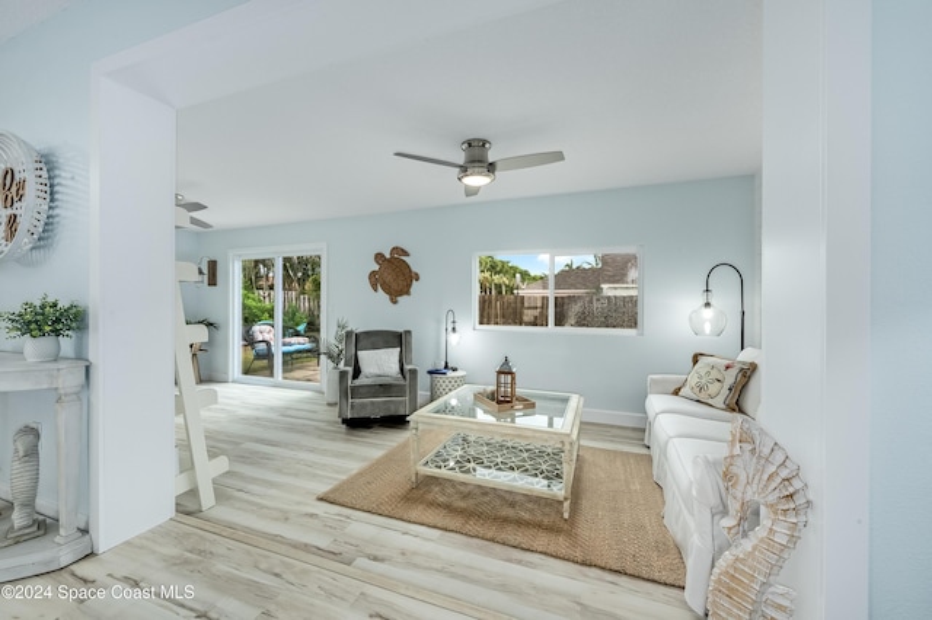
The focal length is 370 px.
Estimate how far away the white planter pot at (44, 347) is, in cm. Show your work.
Endpoints: (23, 349), (60, 349)
Physical size ≈ 16.2 cm
Size in pixels = 60 − 23 = 37 px
Depth = focal length × physical size / size in pixels = 370 × 16.2 / 37 = 162.0 cm
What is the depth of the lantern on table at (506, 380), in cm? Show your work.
Endpoints: (505, 356), (505, 404)
Physical size ≈ 35.3 cm
Size in pixels = 404 − 356 = 48 px
Depth = focal length × physical size / size in pixels = 370 × 35.3 / 48 = 272.1 cm
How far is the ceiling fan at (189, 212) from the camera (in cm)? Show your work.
Endpoints: (175, 226), (213, 226)
Physical size ≈ 21.5 cm
Size in pixels = 213 − 175 = 38 px
Depth = focal length × physical size / size in pixels = 370 × 21.5 / 38 = 209.3 cm
